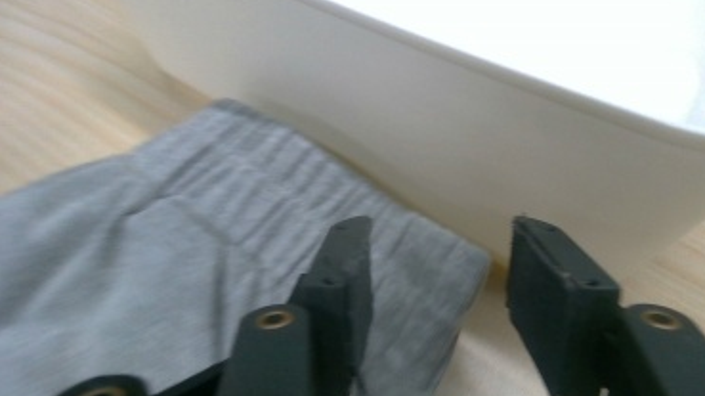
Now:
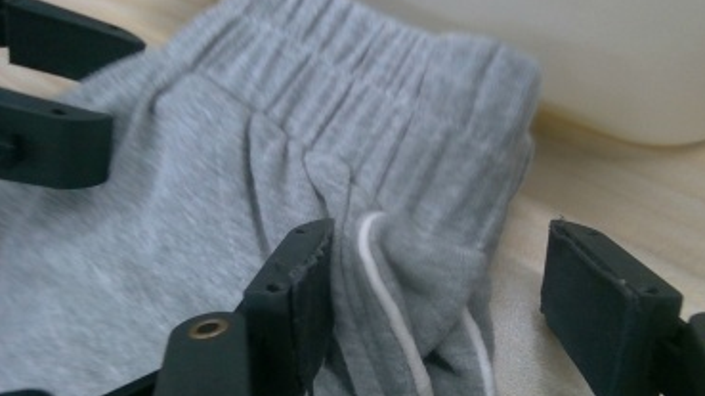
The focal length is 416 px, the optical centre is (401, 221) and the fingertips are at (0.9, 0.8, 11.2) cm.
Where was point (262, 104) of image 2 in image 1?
[235, 237]
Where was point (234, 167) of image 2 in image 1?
[203, 299]
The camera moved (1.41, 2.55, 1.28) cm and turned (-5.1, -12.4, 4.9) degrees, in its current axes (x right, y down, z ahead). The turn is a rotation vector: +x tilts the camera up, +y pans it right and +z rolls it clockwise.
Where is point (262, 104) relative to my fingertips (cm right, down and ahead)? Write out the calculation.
Same point in image 1: (235, 237)
Lens distortion: small
Without the rotation = (235, 237) rotated by (5.1, 12.4, -4.9) degrees = (333, 210)
Disparity in y = 210 − 104 = 106 px
Pixels from centre = 210 − 221 = -11 px
Depth = (focal length × move down − pixels from centre × move ahead) ÷ disparity = (416 × 2.55 − (-11) × 1.28) ÷ 106 = (1060.8 − (-14.08)) ÷ 106 = 1074.88 ÷ 106 = 10.1 cm
Right of the camera = (x − centre x) × depth ÷ focal length = (262 − 401) × 10.1 ÷ 416 = -3.4 cm
Down from the camera = (y − centre y) × depth ÷ focal length = (104 − 221) × 10.1 ÷ 416 = -2.8 cm
Offset = (right, down, depth) − fingertips = (-3.4, -2.8, 10.1) − (0.9, 0.8, 11.2) = (-4.3, -3.6, -1.1) cm
Between the fingers? no
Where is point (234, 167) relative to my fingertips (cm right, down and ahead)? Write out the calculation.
Same point in image 1: (203, 299)
Lens distortion: small
Without the rotation = (203, 299) rotated by (5.1, 12.4, -4.9) degrees = (311, 268)
Disparity in y = 268 − 167 = 101 px
Pixels from centre = 268 − 221 = 47 px
Depth = (focal length × move down − pixels from centre × move ahead) ÷ disparity = (416 × 2.55 − 47 × 1.28) ÷ 101 = (1060.8 − 60.16) ÷ 101 = 1000.64 ÷ 101 = 9.9 cm
Right of the camera = (x − centre x) × depth ÷ focal length = (234 − 401) × 9.9 ÷ 416 = -4.0 cm
Down from the camera = (y − centre y) × depth ÷ focal length = (167 − 221) × 9.9 ÷ 416 = -1.3 cm
Offset = (right, down, depth) − fingertips = (-4.0, -1.3, 9.9) − (0.9, 0.8, 11.2) = (-4.9, -2.1, -1.3) cm
Between the fingers? no
